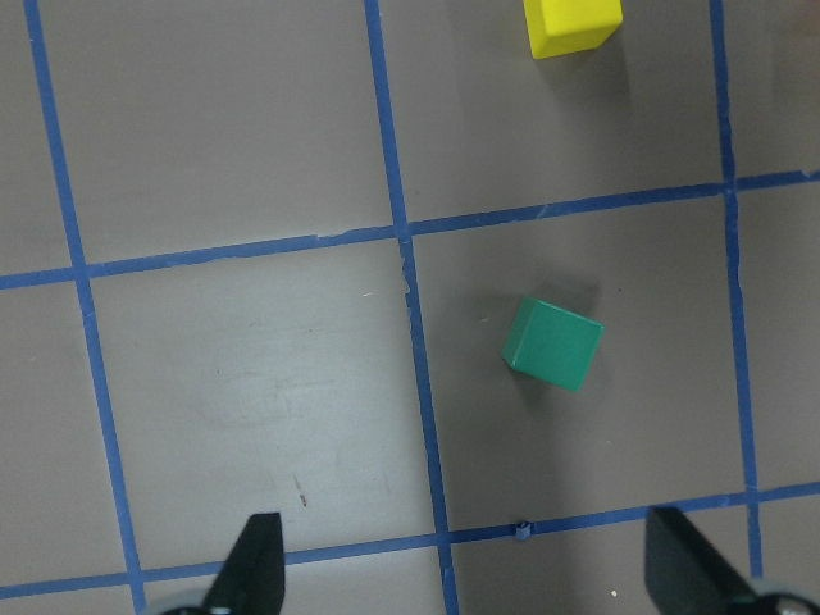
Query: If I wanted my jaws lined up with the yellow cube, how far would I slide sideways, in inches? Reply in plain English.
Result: The sideways correction needed to align the end effector with the yellow cube is 3.2 in right.
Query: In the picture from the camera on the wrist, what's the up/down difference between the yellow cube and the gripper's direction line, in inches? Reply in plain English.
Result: In the gripper's own frame, the yellow cube's up/down displacement from the approach line is 8.4 in up.
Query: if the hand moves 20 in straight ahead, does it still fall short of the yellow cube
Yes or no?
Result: No.
